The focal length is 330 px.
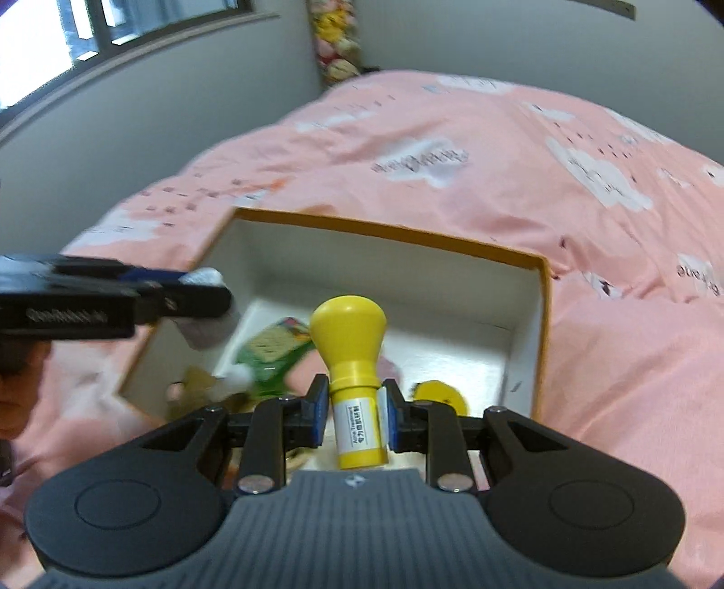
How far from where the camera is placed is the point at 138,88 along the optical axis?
967 millimetres

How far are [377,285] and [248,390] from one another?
0.533 ft

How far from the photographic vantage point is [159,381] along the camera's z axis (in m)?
0.262

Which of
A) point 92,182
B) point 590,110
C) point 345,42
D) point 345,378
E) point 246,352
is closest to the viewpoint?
point 345,378

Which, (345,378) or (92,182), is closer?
(345,378)

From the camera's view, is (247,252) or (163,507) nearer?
(163,507)

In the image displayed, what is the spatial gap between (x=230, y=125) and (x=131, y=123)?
549 millimetres

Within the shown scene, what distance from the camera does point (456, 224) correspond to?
453mm

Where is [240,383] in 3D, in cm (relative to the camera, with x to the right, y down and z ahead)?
(-10.0, 6.7, 27.7)

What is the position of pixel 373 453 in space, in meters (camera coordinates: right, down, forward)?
(0.007, 0.055, 0.117)

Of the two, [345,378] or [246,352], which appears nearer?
[345,378]

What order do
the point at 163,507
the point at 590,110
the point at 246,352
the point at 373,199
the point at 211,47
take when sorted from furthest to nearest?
the point at 211,47 → the point at 590,110 → the point at 373,199 → the point at 246,352 → the point at 163,507

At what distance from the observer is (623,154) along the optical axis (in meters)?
0.518

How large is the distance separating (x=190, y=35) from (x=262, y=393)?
1.630 m

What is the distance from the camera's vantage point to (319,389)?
120 mm

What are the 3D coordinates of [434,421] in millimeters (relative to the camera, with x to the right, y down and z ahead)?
(21, 31, 87)

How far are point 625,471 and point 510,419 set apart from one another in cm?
3.8

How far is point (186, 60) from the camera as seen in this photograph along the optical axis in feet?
3.556

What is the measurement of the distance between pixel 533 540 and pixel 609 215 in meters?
0.547

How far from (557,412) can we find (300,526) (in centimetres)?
24.9

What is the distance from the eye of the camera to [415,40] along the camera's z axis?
1502mm

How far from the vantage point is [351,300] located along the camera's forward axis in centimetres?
15.3

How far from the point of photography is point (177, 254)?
0.420m
